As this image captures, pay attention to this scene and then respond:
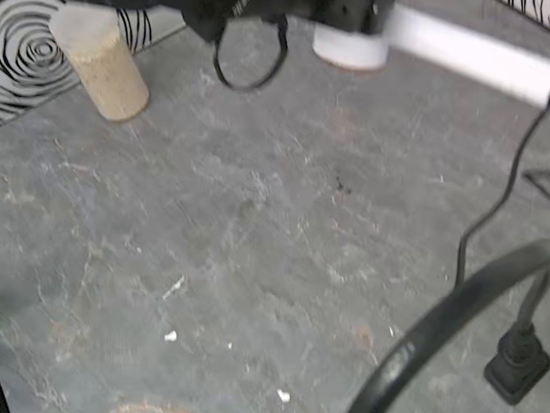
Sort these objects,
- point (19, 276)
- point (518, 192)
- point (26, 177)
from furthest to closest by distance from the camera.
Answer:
point (26, 177), point (19, 276), point (518, 192)

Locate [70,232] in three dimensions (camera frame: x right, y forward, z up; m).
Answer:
(-0.209, 0.569, -0.023)

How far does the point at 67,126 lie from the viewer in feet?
2.144

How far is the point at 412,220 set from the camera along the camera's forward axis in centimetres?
50.4

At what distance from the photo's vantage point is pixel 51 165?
2.045 feet

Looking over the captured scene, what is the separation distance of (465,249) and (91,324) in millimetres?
360

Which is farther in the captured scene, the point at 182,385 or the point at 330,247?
the point at 330,247

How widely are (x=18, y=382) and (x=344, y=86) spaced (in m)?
0.436

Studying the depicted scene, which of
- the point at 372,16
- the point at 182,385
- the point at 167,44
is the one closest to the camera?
the point at 372,16

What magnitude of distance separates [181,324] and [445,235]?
0.264 meters

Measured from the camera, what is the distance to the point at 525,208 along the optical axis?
48.7 cm

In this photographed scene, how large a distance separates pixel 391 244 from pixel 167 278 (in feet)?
0.724

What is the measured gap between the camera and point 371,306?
46.6 centimetres

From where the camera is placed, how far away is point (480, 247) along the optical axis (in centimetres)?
47.6

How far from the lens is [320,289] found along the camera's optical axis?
1.591 feet

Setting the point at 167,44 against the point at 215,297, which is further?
the point at 167,44

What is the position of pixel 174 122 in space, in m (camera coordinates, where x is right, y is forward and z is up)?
(-0.117, 0.629, 0.097)

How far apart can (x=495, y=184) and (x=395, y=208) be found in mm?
110

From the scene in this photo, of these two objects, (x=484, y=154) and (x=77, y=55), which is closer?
(x=484, y=154)

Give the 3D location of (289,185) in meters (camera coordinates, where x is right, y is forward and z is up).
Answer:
(0.019, 0.553, 0.023)

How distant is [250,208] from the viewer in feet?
1.791

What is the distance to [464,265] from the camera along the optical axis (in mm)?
470

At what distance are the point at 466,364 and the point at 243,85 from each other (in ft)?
1.318
